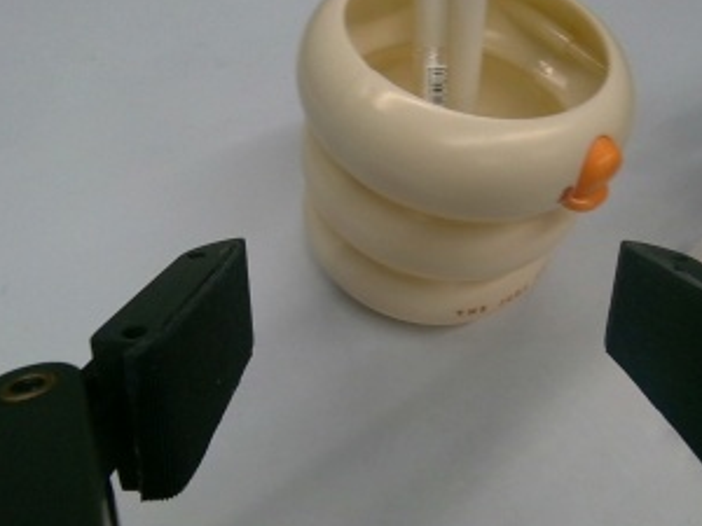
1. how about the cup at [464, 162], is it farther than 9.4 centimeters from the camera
yes
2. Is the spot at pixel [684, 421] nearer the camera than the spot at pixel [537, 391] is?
yes
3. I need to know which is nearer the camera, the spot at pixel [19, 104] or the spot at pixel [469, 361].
It's the spot at pixel [469, 361].
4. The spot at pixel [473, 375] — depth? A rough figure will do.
Depth: 19 centimeters.
